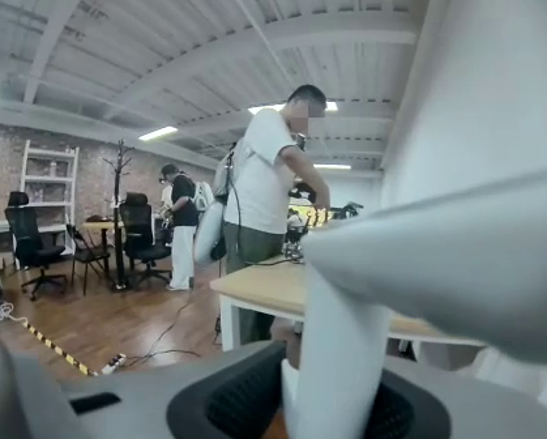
Give me the depth of the point at (246, 305). Report lengths in centimeters.
=> 63 cm
Looking at this photo, is the point at (182, 96) or the point at (193, 195) farther from where the picture was taken?
=> The point at (182, 96)
Say the depth of the point at (214, 319). Report lengths in centimeters.
=> 174 cm
How far away does the point at (357, 144) sit from the point where this was shot (centimeters)?
=> 455 cm
Estimate the camera's range to the point at (436, 136). Report lengths in centimeters.
=> 117 cm
Give the depth of the point at (368, 101) relative to the camera. Report lengths in centimeters.
=> 295 cm
Estimate how far the point at (436, 136) lies from the point at (182, 96) in the physical scene. Report lengths in centimeters.
=> 410 cm
